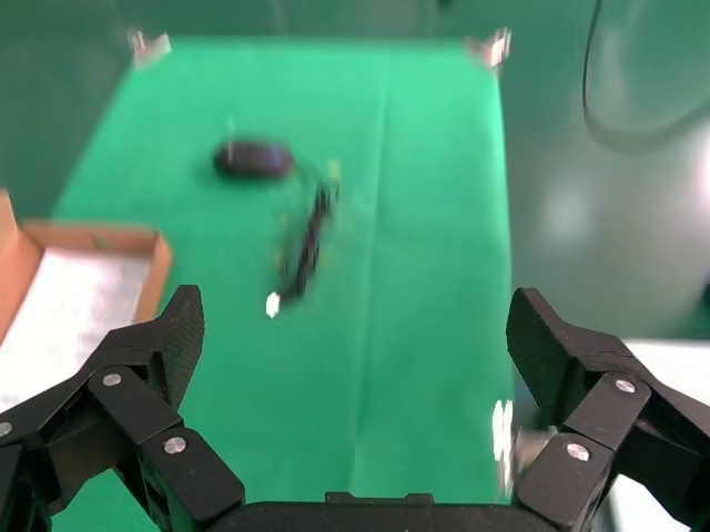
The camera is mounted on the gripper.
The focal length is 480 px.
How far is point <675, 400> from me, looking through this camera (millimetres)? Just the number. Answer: 107
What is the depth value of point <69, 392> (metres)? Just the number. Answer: 0.100
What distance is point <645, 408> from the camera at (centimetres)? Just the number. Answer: 10.7
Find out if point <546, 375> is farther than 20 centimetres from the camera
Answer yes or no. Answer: no
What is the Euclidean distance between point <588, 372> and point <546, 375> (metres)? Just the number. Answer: 0.021
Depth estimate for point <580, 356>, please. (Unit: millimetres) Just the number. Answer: 122
